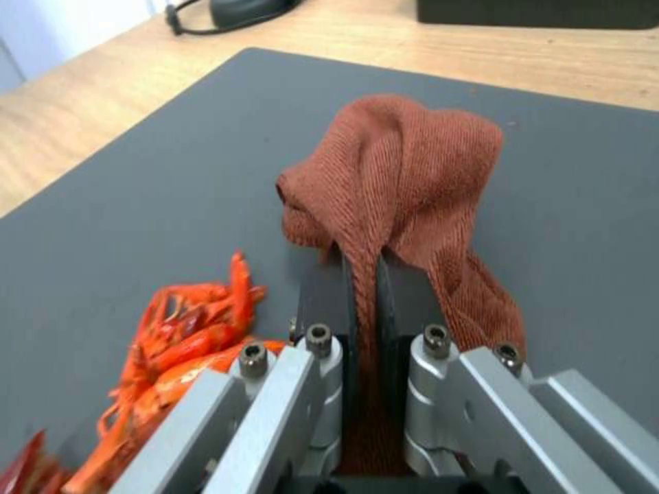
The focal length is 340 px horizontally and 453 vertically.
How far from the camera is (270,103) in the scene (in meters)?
0.333

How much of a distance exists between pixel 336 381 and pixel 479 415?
3.3 cm

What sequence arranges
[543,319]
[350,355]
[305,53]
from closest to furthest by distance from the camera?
[350,355] < [543,319] < [305,53]

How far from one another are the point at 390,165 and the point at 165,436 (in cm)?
10.5

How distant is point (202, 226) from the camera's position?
237mm

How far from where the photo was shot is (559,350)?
0.475 feet

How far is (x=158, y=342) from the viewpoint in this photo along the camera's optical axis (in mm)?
172

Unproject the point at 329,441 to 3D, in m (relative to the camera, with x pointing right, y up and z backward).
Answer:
(0.000, -0.037, -0.088)

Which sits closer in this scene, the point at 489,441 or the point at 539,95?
the point at 489,441

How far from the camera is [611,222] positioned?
18.0 centimetres

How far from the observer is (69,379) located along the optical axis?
18.2cm

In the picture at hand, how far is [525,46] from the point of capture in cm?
31.7

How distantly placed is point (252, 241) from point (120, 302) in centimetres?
8.7

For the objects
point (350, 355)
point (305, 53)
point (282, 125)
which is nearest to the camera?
point (350, 355)

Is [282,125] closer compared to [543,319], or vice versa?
[543,319]

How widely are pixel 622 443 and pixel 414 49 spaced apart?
0.348 meters

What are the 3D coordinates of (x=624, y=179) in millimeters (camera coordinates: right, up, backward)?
(173, 33, -197)

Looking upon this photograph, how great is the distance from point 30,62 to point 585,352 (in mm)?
854

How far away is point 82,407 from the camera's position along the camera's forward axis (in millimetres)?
170

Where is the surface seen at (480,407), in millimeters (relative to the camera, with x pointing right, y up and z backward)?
(31, -24, -70)

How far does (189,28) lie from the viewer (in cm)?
55.2

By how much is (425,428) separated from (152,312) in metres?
0.165

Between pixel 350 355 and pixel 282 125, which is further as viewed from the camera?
pixel 282 125
